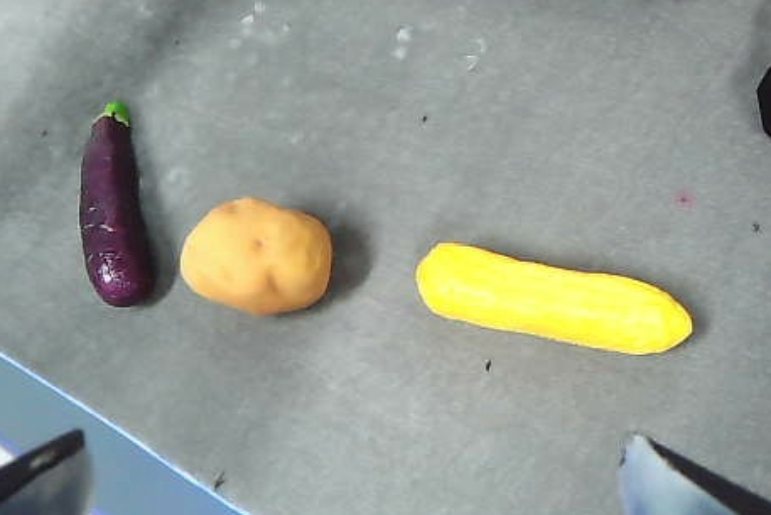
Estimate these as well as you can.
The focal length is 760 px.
**Question:** What's the physical length of the tan-orange potato near (255, 254) in millimeters? No need to be exact.
**Answer:** 85 millimetres

**Question:** Would the dark purple vegetable near (115, 210) go between two walls 80 millimetres apart?
**Answer:** Yes

**Question:** please estimate depth for the tan-orange potato near (255, 254)
Measure in millimeters. No need to be exact.
**Answer:** 405 millimetres

**Question:** Does the tan-orange potato near (255, 254) have a width larger than 80 millimetres?
**Answer:** No

**Question:** Distance from the dark purple vegetable near (115, 210) to the tan-orange potato near (255, 254) in millimeters? No need to be exact.
**Answer:** 127 millimetres

**Question:** distance from camera to the dark purple vegetable near (115, 210) in millimeters? No need to be exact.
**Answer:** 479 millimetres

